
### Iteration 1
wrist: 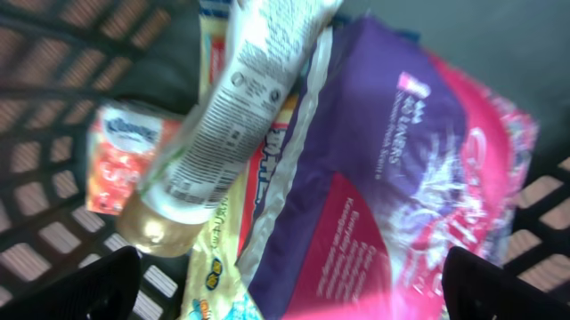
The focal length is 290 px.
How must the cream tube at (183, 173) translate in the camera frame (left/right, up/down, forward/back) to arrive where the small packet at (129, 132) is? left by 4.4 centimeters, up by 2.4 centimeters, forward by 2.9 centimeters

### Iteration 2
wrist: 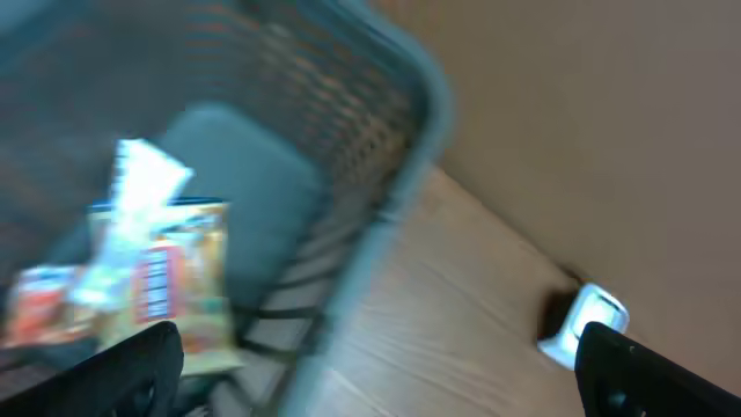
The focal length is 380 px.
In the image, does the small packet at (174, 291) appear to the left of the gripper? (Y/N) Y

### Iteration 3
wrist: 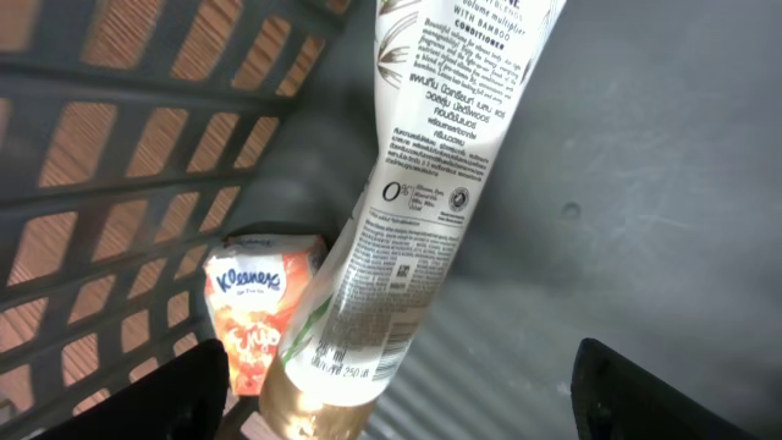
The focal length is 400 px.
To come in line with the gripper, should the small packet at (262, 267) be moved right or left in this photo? right
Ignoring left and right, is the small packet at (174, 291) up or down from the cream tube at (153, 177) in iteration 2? down
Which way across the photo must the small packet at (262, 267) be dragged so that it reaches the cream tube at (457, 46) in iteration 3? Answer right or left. right
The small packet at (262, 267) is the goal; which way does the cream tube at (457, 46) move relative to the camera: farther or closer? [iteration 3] farther
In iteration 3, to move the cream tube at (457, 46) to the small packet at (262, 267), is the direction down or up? down
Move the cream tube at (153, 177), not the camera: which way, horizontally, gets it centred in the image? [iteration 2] right
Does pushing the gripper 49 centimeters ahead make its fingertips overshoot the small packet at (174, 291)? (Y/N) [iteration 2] Y
